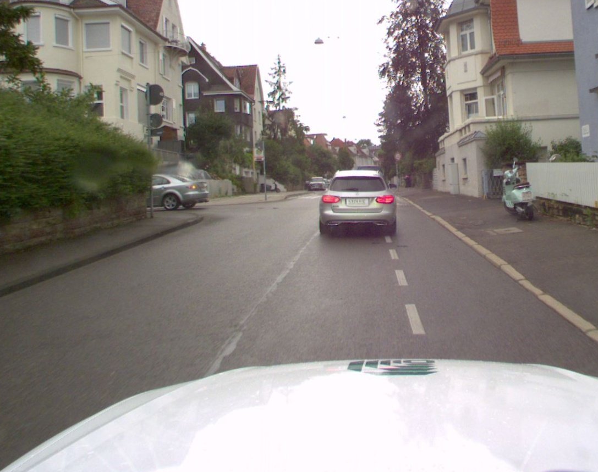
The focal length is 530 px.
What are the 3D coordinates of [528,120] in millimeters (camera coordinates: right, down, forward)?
(9269, -4510, 19867)

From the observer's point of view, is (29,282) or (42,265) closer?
(29,282)

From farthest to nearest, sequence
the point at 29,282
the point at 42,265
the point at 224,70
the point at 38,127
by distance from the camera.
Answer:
the point at 224,70, the point at 38,127, the point at 42,265, the point at 29,282

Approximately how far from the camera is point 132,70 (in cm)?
3280

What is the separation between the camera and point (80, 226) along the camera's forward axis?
12.5 metres

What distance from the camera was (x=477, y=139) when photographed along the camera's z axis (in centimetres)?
1936

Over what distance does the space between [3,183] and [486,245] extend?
26.9 feet

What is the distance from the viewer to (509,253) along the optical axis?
8259mm

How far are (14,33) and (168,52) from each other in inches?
1114

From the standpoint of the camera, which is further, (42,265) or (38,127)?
(38,127)

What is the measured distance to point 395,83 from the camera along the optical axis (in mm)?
34040

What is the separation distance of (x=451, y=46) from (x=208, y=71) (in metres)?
42.8

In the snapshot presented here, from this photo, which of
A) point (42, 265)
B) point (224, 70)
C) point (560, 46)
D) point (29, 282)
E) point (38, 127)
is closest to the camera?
point (29, 282)

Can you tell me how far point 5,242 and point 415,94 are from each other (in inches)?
1130

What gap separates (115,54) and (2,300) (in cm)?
2667

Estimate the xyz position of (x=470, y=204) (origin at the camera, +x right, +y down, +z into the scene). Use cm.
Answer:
(587, -103, 1741)

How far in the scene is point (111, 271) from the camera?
8.91 metres

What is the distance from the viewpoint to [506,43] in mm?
19542

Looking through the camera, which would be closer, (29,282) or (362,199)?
(29,282)

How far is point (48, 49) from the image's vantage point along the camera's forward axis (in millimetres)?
29732

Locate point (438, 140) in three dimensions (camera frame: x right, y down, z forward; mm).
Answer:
(8106, -5370, 29337)

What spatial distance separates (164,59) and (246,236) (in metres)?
30.7

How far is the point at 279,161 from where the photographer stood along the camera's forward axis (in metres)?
61.1
